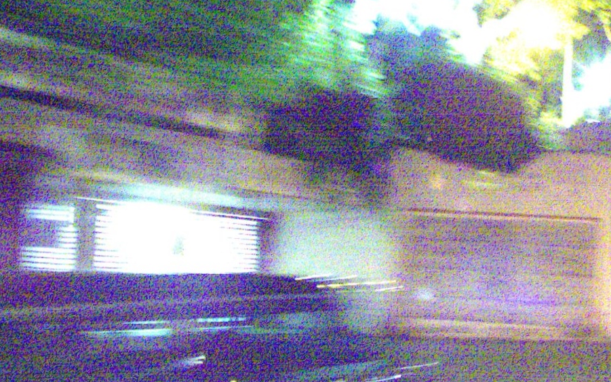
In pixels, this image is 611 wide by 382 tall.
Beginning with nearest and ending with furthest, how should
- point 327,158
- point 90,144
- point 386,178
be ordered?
1. point 90,144
2. point 327,158
3. point 386,178

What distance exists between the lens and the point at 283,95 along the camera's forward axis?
569 centimetres

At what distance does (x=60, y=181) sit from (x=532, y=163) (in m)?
8.03

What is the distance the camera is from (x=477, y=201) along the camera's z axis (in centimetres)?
1217

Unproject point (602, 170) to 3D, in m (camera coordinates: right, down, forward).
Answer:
(5.30, -0.34, 12.01)

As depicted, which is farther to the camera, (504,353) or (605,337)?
(605,337)

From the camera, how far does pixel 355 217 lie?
13.1 metres

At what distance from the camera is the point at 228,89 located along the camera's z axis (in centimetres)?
453

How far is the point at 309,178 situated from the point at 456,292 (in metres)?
3.48

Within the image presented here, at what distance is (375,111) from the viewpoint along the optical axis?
1355cm

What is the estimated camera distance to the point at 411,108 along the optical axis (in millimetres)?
12201

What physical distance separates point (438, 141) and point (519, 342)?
3.67 metres

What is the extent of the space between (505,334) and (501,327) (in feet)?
0.42

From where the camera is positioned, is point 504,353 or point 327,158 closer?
point 504,353

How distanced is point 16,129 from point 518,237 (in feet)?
28.2

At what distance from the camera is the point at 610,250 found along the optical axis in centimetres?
1188

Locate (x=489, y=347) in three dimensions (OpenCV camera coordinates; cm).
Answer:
(295, 239, 1053)

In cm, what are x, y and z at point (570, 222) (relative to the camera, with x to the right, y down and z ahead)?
(479, 57, 1211)

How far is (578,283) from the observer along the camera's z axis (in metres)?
12.0

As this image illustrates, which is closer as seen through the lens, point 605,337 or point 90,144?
point 90,144

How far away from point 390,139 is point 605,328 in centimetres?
498

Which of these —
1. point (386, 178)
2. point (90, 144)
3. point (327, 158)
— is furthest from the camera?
point (386, 178)

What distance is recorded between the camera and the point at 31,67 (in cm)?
528
